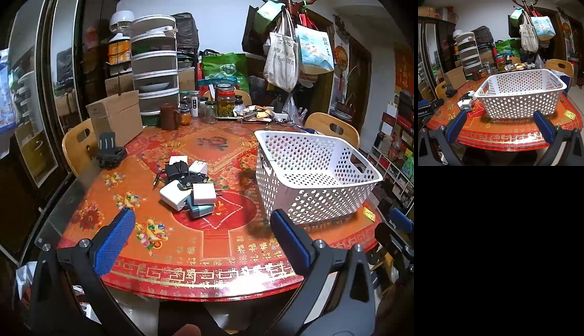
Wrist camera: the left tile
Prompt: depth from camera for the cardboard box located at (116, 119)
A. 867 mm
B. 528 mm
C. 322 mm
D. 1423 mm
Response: B.

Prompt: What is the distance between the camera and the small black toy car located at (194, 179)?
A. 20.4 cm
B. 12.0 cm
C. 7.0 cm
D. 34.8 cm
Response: D.

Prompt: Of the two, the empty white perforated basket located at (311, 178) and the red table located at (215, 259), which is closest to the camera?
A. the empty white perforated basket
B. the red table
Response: B.

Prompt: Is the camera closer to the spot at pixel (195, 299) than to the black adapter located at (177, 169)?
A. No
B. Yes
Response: B.

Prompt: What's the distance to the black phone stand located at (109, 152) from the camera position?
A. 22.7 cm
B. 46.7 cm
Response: B.

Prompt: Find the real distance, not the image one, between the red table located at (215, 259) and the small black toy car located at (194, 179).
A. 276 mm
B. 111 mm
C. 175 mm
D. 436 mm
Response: C.

